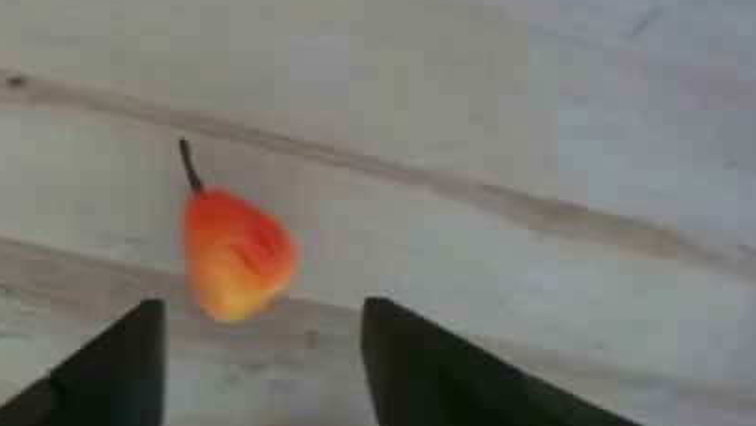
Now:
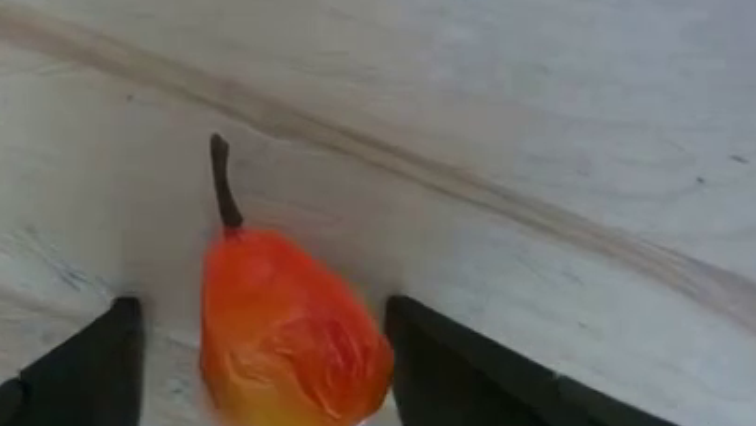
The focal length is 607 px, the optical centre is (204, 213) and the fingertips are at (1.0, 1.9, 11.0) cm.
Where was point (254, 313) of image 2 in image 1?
[214, 230]
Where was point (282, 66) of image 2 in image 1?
[215, 100]
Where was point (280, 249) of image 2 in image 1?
[225, 196]
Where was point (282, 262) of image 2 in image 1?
[227, 203]
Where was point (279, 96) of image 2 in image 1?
[216, 116]
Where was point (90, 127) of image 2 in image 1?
[113, 146]
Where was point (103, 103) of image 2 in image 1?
[117, 132]
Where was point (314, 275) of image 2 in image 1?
[247, 208]
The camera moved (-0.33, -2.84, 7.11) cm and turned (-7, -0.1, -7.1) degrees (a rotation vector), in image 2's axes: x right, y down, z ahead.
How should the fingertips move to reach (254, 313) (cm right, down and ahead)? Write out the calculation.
Match in image 1: (214, 230)
Lens distortion: small
Without the rotation = (214, 230) rotated by (7, 0.1, 7.1) degrees = (218, 157)
Parallax in y = 157 − 313 = -156 px
Pixels from centre = 157 − 213 = -56 px
Depth = (focal length × move down − pixels from centre × move ahead) / parallax = (607 × (-2.84) − (-56) × 7.11) / (-156) = (-1723.88 − (-398.16)) / (-156) = -1325.72 / (-156) = 8.5 cm
Right of the camera = (x − centre x) × depth / focal length = (254 − 204) × 8.5 / 607 = 0.7 cm
Down from the camera = (y − centre y) × depth / focal length = (313 − 213) × 8.5 / 607 = 1.4 cm
From the fingertips = (right, down, depth) − fingertips = (0.7, 1.4, 8.5) − (1.0, 1.9, 11.0) = (-0.3, -0.5, -2.5) cm
If I closed now, would that point be between the fingertips? maybe
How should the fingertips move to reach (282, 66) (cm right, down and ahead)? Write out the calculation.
Match in image 1: (215, 100)
Lens distortion: small
Without the rotation = (215, 100) rotated by (7, 0.1, 7.1) degrees = (235, 24)
Parallax in x = 235 − 282 = -47 px
Pixels from centre = 235 − 204 = 31 px
Depth = (focal length × move right − pixels from centre × move ahead) / parallax = (607 × (-0.33) − 31 × 7.11) / (-47) = (-200.31 − 220.41) / (-47) = -420.72 / (-47) = 9.0 cm
Right of the camera = (x − centre x) × depth / focal length = (282 − 204) × 9.0 / 607 = 1.2 cm
Down from the camera = (y − centre y) × depth / focal length = (66 − 213) × 9.0 / 607 = -2.2 cm
From the fingertips = (right, down, depth) − fingertips = (1.2, -2.2, 9.0) − (1.0, 1.9, 11.0) = (0.2, -4.1, -2.0) cm
If I closed now, would that point be between the fingertips? no
